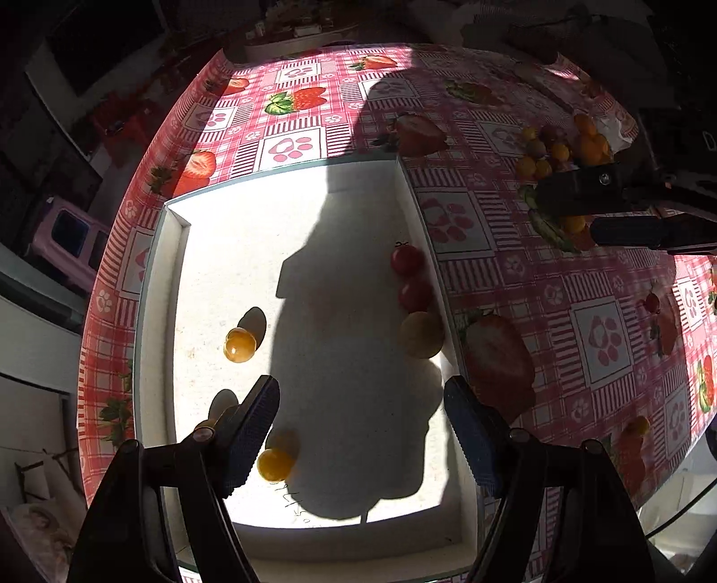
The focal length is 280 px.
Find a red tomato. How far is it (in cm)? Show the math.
Location: (407, 260)
Endpoints: (392, 251), (419, 268)
Span in the image = √((419 − 392)² + (268 − 251)²) = 32 px
True span ≈ 2.1 cm
Depth = focal length × true span / span in the image = 280 × 2.1 / 32 = 18.4 cm
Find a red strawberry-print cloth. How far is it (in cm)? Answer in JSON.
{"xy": [576, 312], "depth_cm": 17.5}
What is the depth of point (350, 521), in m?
0.134
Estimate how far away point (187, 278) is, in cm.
19.7
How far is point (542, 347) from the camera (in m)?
0.169
